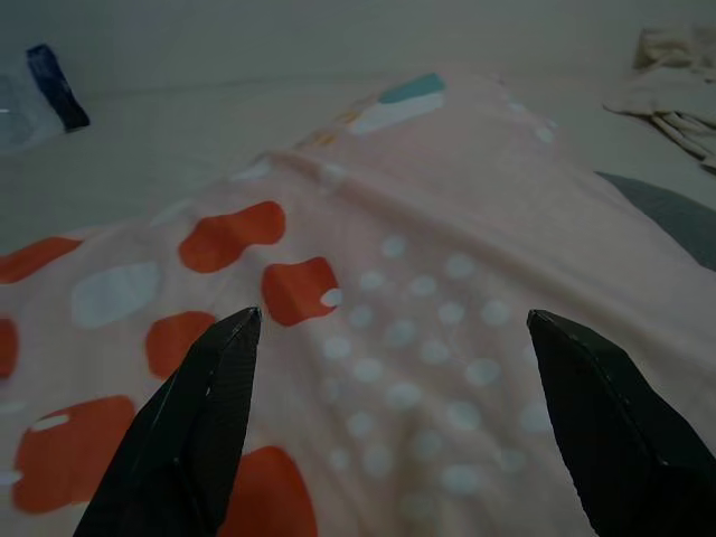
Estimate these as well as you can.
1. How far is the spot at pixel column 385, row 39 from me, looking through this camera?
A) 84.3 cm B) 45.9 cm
A)
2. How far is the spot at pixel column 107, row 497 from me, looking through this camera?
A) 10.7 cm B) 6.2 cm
B)
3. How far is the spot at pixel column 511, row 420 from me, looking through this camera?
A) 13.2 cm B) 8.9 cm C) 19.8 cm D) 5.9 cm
C)
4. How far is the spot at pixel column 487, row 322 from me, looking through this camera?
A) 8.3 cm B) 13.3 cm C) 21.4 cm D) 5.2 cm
C)
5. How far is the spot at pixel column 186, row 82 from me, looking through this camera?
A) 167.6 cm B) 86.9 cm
B)
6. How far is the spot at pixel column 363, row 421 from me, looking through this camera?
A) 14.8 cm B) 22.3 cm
B)
